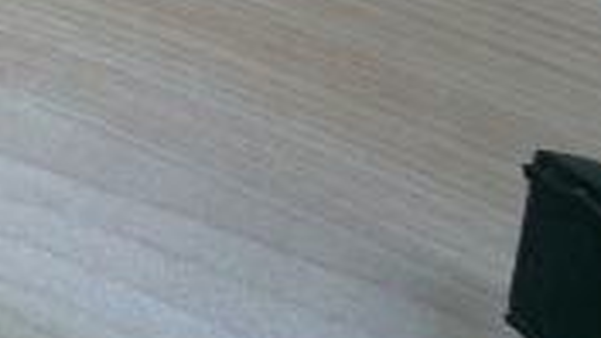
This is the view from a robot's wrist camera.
please estimate depth for point (x=295, y=29)
Use millimetres.
About 152 mm

Camera distance of point (x=445, y=209)? Use millimetres.
About 137 mm

Point (x=203, y=114) is how far from the camera? Use millimetres.
About 144 mm

Check: point (x=291, y=66) nearer than 100 mm to camera?
No

If I drew a straight line from point (x=285, y=18) to point (x=107, y=114), how long would it be? Use millimetres.
About 41 mm

Tell me the distance between the camera and point (x=107, y=114). Use millimetres.
About 143 mm

